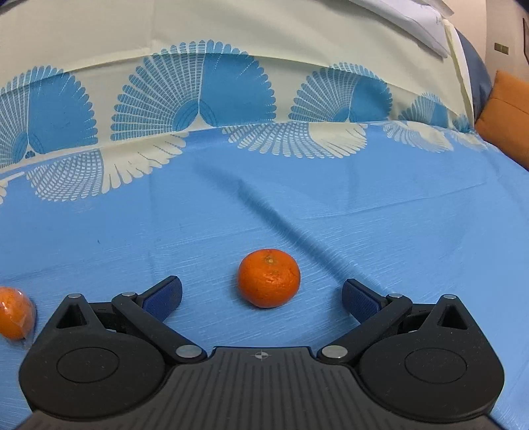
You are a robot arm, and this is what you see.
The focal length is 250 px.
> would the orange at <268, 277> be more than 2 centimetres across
Yes
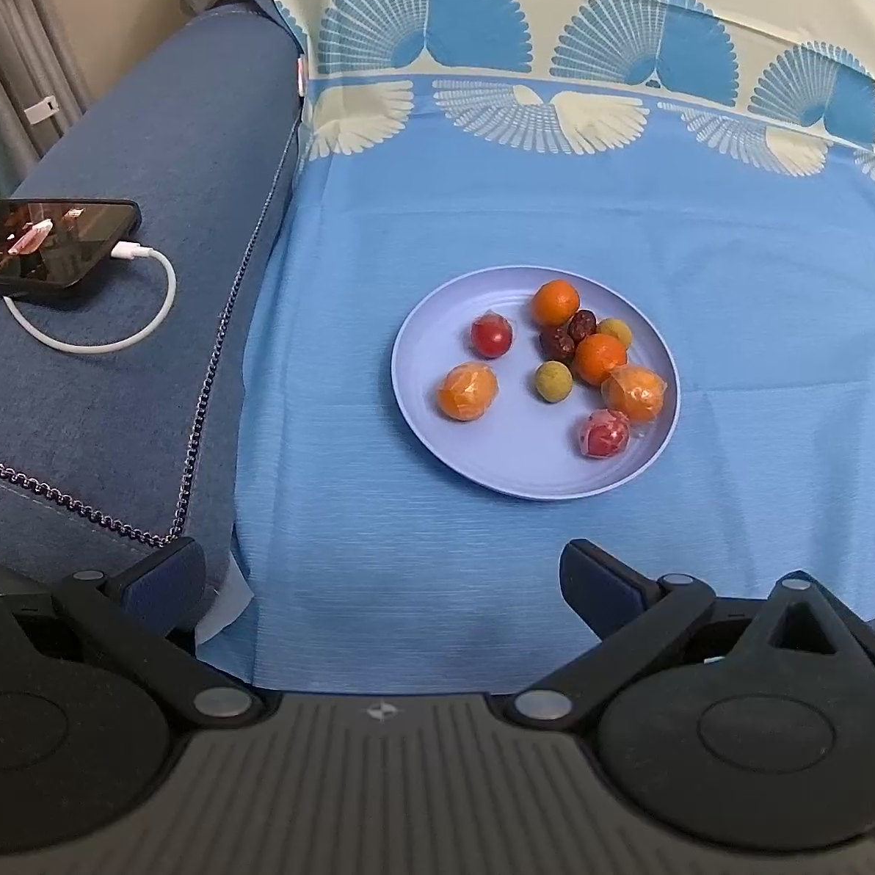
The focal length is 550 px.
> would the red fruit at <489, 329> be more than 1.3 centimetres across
Yes
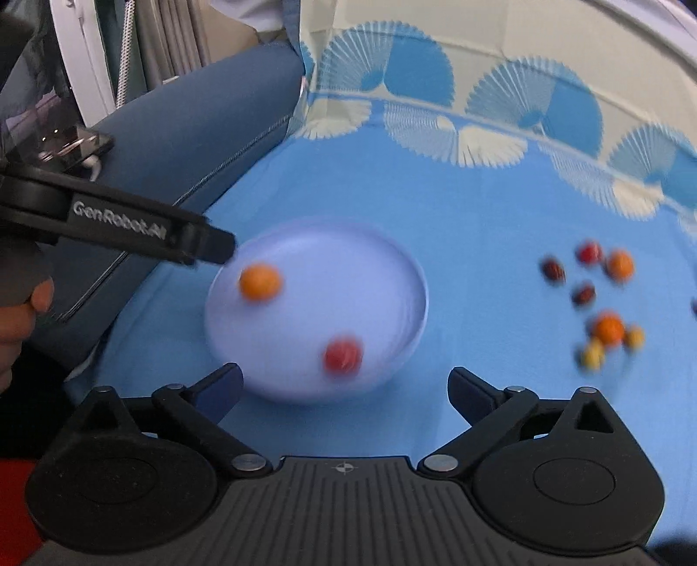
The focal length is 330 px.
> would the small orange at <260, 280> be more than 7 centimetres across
No
